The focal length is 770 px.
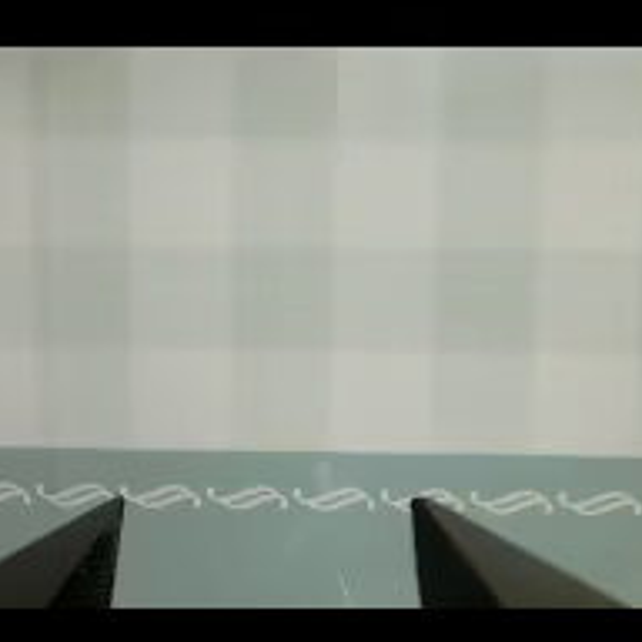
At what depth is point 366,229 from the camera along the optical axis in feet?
1.05

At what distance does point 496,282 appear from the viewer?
323mm

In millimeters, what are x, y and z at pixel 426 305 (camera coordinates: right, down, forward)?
(43, -6, 322)

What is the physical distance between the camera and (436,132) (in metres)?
0.32

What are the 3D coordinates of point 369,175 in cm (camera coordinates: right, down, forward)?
(1.9, -5.9, 31.7)

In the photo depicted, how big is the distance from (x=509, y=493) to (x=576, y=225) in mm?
114

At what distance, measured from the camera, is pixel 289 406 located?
322 mm

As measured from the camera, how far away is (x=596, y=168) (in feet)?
1.06

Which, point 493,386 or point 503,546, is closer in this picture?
point 503,546

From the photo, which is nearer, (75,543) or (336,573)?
(75,543)

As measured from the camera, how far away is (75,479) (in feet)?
1.05

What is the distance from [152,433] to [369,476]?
94 mm

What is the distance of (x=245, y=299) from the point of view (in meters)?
0.32

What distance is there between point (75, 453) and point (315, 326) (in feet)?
0.38

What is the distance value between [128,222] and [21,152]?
5.2 centimetres

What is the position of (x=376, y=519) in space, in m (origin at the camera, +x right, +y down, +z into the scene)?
(0.024, 0.085, 0.325)

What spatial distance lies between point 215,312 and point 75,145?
0.291 ft

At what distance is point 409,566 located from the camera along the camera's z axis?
0.33 m

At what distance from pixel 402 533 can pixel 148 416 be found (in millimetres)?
119

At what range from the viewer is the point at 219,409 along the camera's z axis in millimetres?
320
